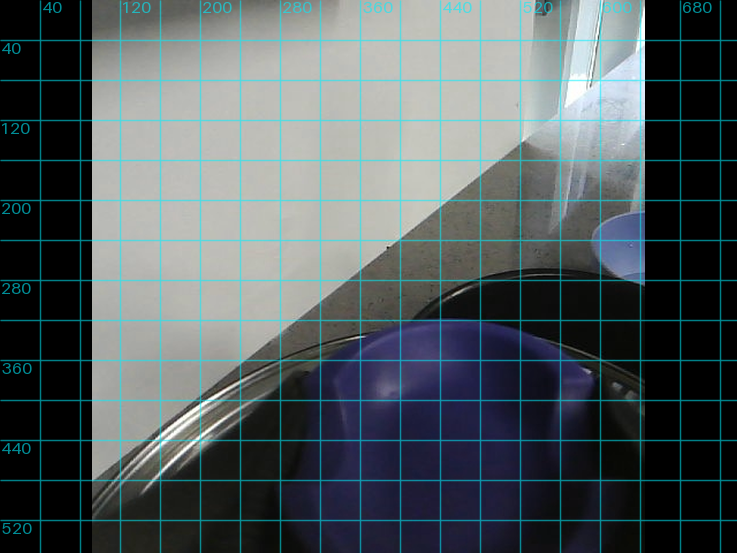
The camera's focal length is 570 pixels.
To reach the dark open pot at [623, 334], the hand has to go right.
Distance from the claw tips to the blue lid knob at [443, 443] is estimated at 1.9 cm.
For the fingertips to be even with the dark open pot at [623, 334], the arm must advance 19.6 cm.
